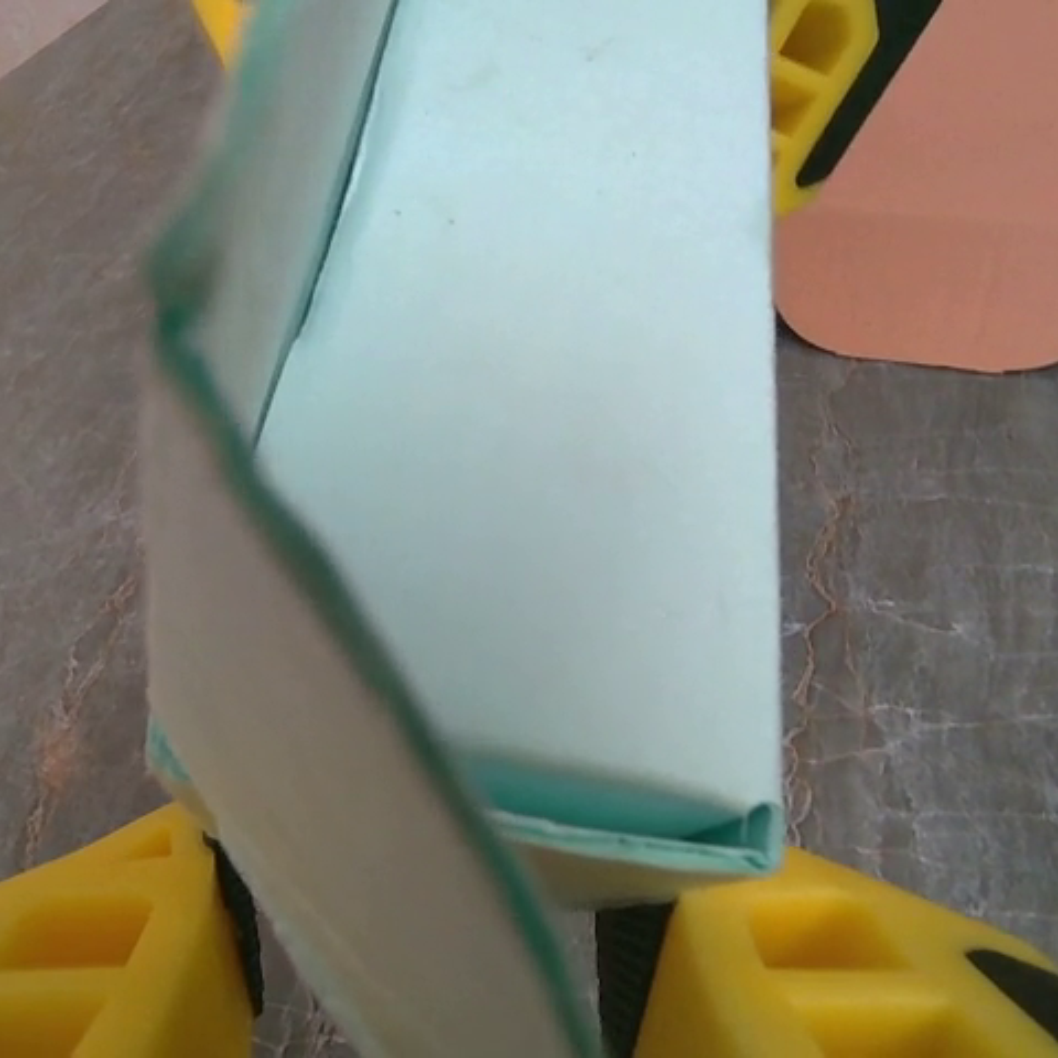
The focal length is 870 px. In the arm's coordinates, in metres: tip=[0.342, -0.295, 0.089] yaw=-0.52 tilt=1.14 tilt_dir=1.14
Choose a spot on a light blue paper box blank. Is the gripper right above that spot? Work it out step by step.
Light blue paper box blank: pixel (488, 314)
Where the gripper would land: (436, 851)
Gap right in the image ~ 0.014 m
Gap up in the image ~ 0.025 m
Image right, in the arm's axes = (cos(yaw), sin(yaw)) = (cos(-0.52), sin(-0.52)) = (0.868, -0.497)
Image up, in the arm's axes = (-sin(yaw), cos(yaw)) = (0.497, 0.868)
Move = gap right * image right + gap up * image up = 0.014 * (0.868, -0.497) + 0.025 * (0.497, 0.868) = (0.025, 0.015) m
New position = tip + move = (0.342, -0.295) + (0.025, 0.015) = (0.367, -0.280) m
Length of the move = sqrt(0.025**2 + 0.015**2) = 0.029 m
Lined up (within 0.02 m)? 0.029 >= 0.02, so no
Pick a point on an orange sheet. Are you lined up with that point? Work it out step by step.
Orange sheet: pixel (973, 236)
Where the gripper would land: (436, 851)
Gap right in the image ~ 0.127 m
Gap up in the image ~ 0.163 m
Image right, in the arm's axes = (cos(yaw), sin(yaw)) = (cos(-0.52), sin(-0.52)) = (0.868, -0.497)
Image up, in the arm's axes = (-sin(yaw), cos(yaw)) = (0.497, 0.868)
Move = gap right * image right + gap up * image up = 0.127 * (0.868, -0.497) + 0.163 * (0.497, 0.868) = (0.191, 0.078) m
New position = tip + move = (0.342, -0.295) + (0.191, 0.078) = (0.533, -0.217) m
Length of the move = sqrt(0.191**2 + 0.078**2) = 0.206 m
Lined up (within 0.02 m)? 0.206 >= 0.02, so no
